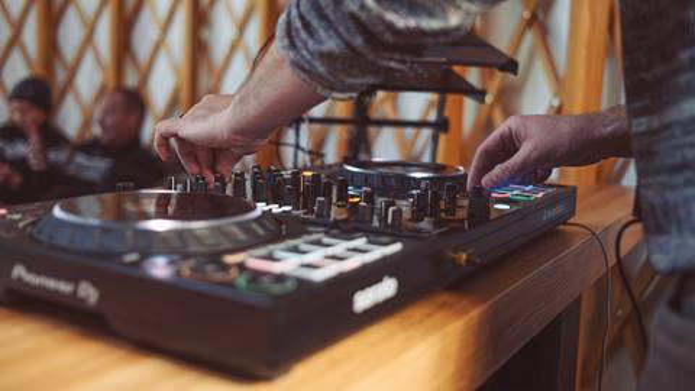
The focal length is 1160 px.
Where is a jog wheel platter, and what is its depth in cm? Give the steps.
Position in the image: (157, 223)
Opposite edges: (38, 223), (278, 223)
Apparent size = 278 - 38 = 240 px
Physical size ≈ 16.9 cm
Depth = focal length * physical size / apparent size = 1160 * 16.9 / 240 = 81.7 cm
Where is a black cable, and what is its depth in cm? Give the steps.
Position in the image: (627, 283)
Opposite edges: (620, 228), (645, 348)
Apparent size = sqrt((645 - 620)^2 + (348 - 228)^2) = 123 px
Physical size ≈ 11.0 cm
Depth = focal length * physical size / apparent size = 1160 * 11.0 / 123 = 103.7 cm
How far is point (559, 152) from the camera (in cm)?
107.5
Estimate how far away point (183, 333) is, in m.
0.742
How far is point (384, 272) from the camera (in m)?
0.809
